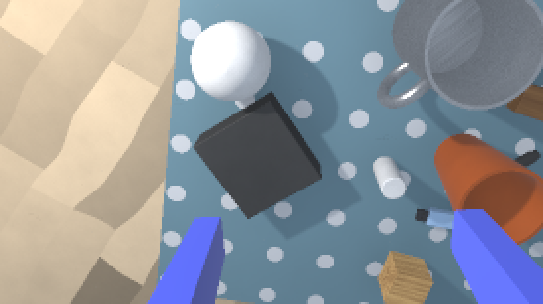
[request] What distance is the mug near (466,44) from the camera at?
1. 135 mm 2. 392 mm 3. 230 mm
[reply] 2
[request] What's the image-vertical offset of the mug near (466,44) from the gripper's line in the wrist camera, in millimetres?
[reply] 4 mm up
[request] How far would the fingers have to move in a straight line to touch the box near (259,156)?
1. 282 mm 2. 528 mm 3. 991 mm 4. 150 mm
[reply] 1
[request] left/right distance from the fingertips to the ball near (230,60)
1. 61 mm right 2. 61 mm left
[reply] 2
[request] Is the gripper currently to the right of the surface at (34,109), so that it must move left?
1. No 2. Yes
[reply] 2
